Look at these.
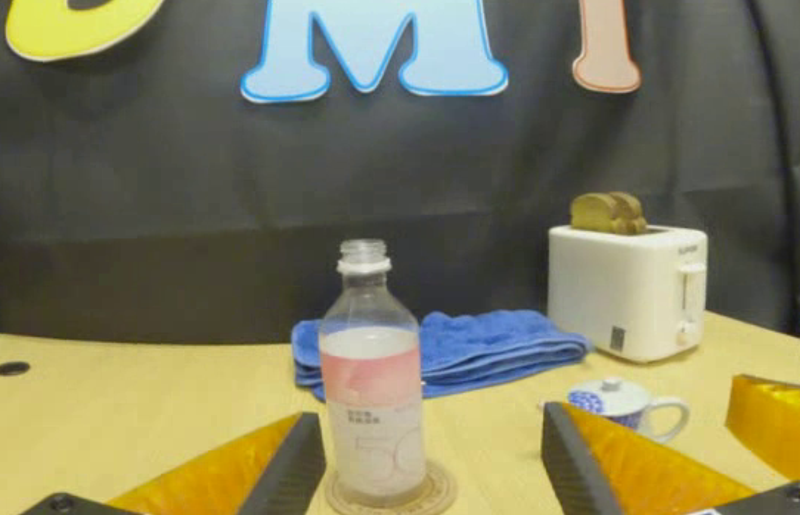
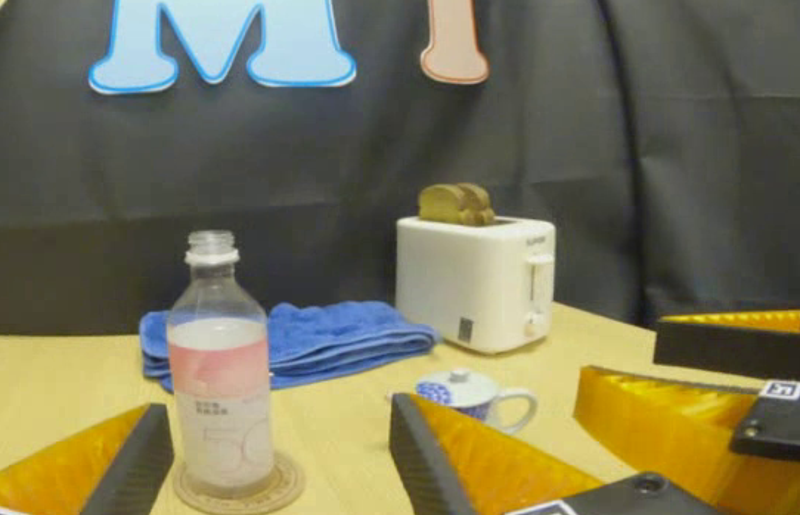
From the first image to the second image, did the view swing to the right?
Yes.
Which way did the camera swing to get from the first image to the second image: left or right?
Right.
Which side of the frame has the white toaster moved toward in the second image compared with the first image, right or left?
Left.
